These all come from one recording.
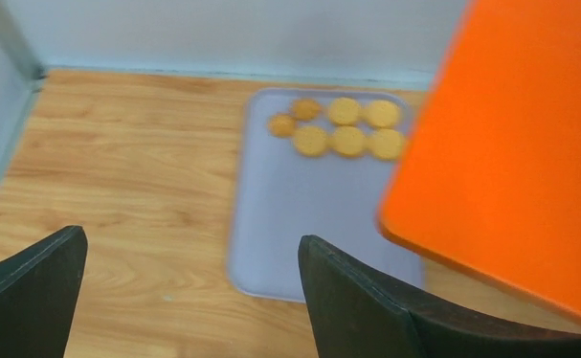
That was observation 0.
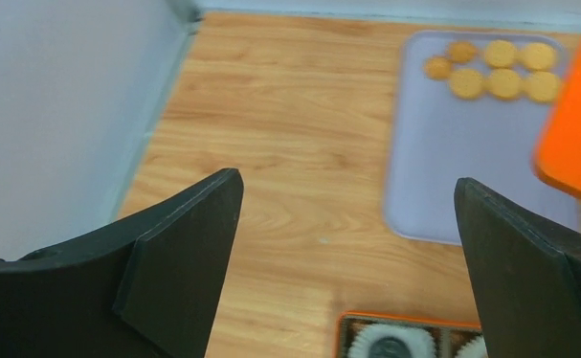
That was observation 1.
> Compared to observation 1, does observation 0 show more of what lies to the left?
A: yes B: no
B: no
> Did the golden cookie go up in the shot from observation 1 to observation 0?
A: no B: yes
A: no
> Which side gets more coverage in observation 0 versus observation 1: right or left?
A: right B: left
A: right
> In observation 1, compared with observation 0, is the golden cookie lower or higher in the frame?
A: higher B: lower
A: higher
